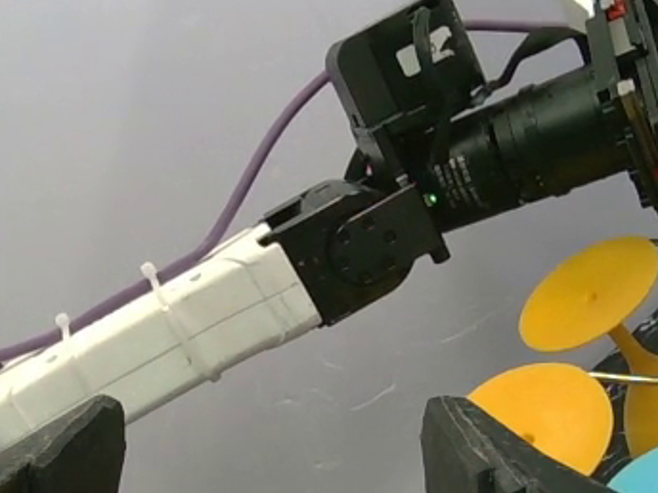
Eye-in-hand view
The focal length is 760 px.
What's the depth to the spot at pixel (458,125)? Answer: 40.1 cm
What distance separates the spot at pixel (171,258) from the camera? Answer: 74.4 cm
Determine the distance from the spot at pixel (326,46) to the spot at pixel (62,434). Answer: 71.5 cm
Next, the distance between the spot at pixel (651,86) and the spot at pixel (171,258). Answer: 50.5 cm
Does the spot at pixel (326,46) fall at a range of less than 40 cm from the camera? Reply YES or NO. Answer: NO
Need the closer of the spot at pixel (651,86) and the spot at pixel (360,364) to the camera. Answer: The spot at pixel (651,86)
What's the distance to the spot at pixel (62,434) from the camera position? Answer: 11.2 cm
